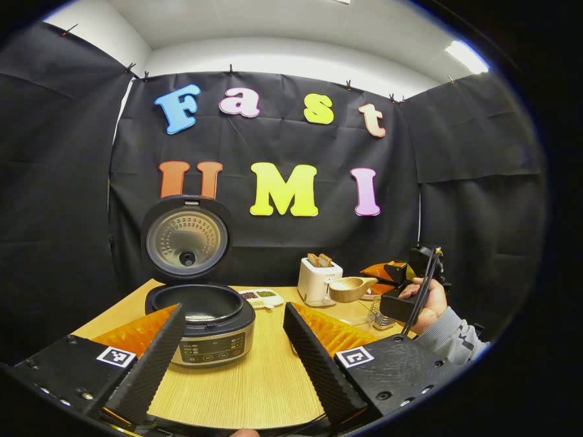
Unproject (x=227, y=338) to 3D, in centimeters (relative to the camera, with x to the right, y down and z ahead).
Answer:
(-9.2, 22.9, 28.2)

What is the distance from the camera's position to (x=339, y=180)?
1.019 meters

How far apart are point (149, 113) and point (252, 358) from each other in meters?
1.248

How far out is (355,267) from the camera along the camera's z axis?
0.990m

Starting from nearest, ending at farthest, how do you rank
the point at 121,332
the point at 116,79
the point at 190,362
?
the point at 121,332 < the point at 190,362 < the point at 116,79

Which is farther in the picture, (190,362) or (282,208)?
(282,208)

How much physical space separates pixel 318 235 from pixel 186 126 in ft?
2.901

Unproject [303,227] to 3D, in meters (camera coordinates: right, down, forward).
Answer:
(0.059, 0.050, 0.969)

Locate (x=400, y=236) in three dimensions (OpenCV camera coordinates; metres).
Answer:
(0.574, 0.104, 0.977)

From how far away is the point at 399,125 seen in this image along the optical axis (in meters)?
1.053

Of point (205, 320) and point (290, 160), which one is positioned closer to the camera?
point (205, 320)

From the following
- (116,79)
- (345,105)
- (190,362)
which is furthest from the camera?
(345,105)

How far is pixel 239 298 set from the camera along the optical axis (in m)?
0.392

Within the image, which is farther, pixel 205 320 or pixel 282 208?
pixel 282 208

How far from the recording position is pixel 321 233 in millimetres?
990

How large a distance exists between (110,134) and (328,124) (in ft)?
3.748

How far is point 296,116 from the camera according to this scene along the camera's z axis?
38.43 inches

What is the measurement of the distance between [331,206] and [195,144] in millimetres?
736

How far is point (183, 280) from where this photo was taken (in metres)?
0.423

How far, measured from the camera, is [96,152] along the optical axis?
1.902 feet

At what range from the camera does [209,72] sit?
85.2 centimetres

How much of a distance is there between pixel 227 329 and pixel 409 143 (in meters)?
1.318

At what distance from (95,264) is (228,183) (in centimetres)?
77.1
